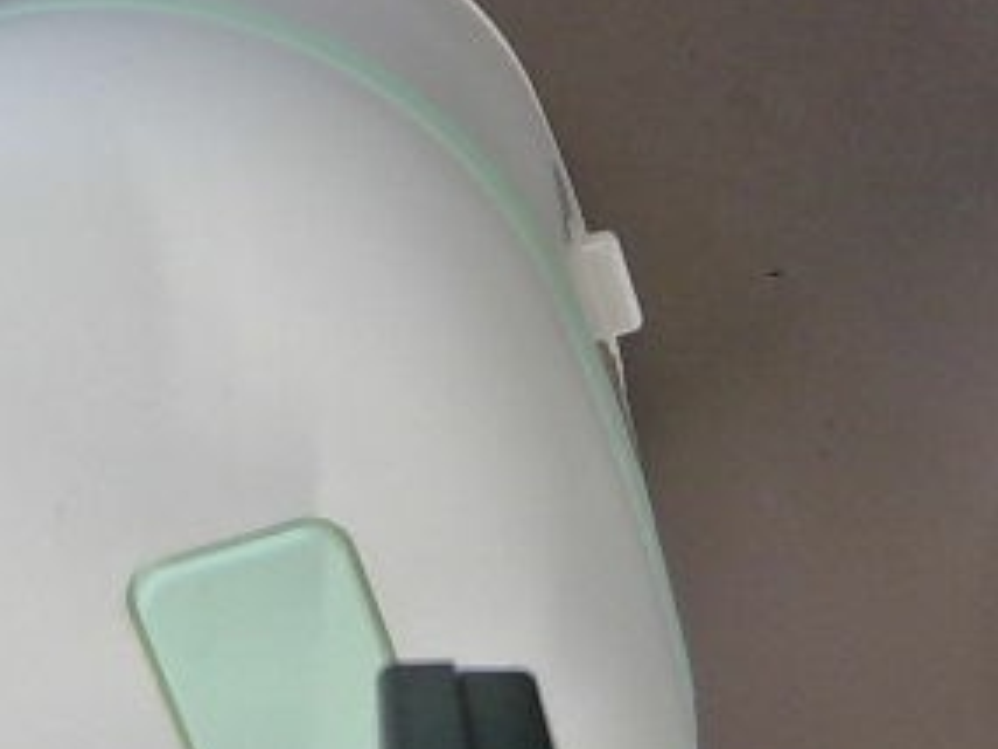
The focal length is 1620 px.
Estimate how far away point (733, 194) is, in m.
0.34
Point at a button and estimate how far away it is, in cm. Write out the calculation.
Location: (260, 656)
Edges: (175, 728), (391, 656)
Size in the image = sqrt((391 - 175)^2 + (728 - 656)^2) = 228 px
Actual size: about 2.6 cm
Distance from the camera = focal length * actual size / size in the image = 1620 * 2.6 / 228 = 18.5 cm
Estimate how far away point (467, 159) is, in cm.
19.0
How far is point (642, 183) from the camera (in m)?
0.35
